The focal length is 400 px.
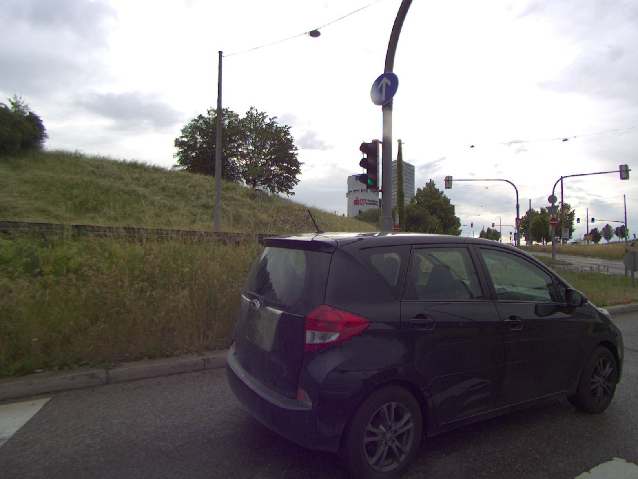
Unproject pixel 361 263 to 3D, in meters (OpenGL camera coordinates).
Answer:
(0.28, -0.15, -2.66)

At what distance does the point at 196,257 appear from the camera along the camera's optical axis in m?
6.45

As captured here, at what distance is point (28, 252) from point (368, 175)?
538 cm

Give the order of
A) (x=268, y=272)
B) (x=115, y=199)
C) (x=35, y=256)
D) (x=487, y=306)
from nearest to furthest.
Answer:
(x=268, y=272) → (x=487, y=306) → (x=35, y=256) → (x=115, y=199)

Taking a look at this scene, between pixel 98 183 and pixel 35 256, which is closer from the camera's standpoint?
pixel 35 256

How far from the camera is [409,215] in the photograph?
47.3 meters

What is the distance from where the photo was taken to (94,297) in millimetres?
5174

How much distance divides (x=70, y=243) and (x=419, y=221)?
44948mm

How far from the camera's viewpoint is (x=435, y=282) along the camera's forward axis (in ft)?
10.00

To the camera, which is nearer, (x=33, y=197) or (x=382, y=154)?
(x=382, y=154)

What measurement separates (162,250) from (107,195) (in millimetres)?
20465

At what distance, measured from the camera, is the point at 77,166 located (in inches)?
1118

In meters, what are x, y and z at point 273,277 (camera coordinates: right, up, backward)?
(-0.27, -0.22, -2.37)

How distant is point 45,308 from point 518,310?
17.0 ft

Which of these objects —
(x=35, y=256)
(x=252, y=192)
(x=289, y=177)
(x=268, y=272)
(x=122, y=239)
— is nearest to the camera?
(x=268, y=272)

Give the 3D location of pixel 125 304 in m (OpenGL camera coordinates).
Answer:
(-2.55, -0.83, -5.18)

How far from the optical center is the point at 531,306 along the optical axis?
349cm

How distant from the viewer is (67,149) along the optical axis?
102 ft

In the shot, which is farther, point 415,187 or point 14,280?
point 415,187

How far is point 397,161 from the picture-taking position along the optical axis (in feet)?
138

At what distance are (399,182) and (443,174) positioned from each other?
9.50 meters

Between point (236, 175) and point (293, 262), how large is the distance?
4563cm

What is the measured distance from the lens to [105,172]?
29.1 metres
